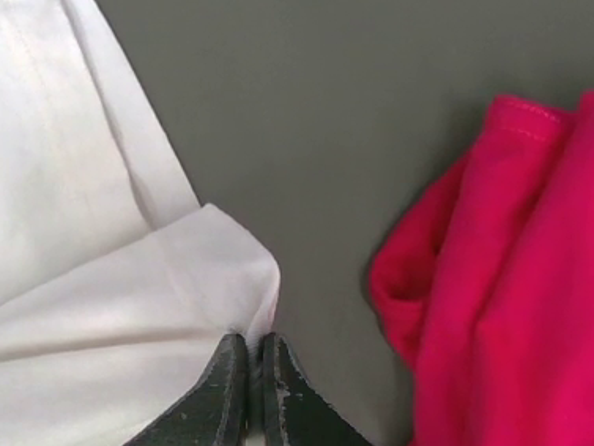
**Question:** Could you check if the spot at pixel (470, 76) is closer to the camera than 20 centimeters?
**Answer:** no

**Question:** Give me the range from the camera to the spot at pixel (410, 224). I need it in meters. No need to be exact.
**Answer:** 0.24

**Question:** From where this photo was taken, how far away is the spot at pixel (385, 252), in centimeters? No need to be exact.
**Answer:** 24

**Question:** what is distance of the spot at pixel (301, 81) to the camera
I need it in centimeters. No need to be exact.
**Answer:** 24

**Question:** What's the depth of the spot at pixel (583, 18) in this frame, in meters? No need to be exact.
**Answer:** 0.25

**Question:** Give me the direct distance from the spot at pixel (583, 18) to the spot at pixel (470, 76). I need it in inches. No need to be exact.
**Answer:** 2

